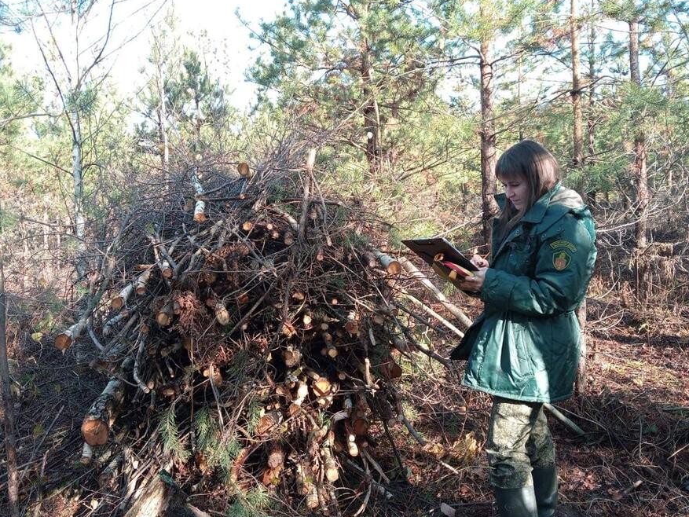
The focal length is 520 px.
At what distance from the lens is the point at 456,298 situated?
17.4 feet

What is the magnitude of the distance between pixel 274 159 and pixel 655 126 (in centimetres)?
469

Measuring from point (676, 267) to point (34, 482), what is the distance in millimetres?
9672

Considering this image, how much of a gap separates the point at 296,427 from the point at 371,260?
47.5 inches

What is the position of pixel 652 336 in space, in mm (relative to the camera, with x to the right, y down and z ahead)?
(4344, 1103, 7407)

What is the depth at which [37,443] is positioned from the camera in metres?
3.70

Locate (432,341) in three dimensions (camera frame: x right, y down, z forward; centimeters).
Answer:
(75, 71, 447)

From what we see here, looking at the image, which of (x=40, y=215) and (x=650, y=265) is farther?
(x=40, y=215)

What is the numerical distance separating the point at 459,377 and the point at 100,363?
2.43m

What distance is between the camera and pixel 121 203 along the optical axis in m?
4.25

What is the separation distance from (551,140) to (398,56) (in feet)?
9.24

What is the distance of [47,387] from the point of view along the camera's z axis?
14.9ft

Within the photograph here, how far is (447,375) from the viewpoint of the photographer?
4.34 m

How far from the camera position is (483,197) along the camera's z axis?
17.5 feet

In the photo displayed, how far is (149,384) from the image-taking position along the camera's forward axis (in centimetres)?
334

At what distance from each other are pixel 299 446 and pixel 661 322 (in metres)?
6.62

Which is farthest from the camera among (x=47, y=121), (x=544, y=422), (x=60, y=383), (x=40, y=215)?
(x=40, y=215)

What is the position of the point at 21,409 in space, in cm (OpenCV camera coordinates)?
(-271, 127, 434)

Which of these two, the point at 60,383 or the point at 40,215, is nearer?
the point at 60,383

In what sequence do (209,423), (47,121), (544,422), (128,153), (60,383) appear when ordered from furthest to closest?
1. (128,153)
2. (47,121)
3. (60,383)
4. (209,423)
5. (544,422)

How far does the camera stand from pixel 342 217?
3.63 metres

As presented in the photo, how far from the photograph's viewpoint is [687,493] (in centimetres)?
347

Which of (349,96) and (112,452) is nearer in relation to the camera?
(112,452)
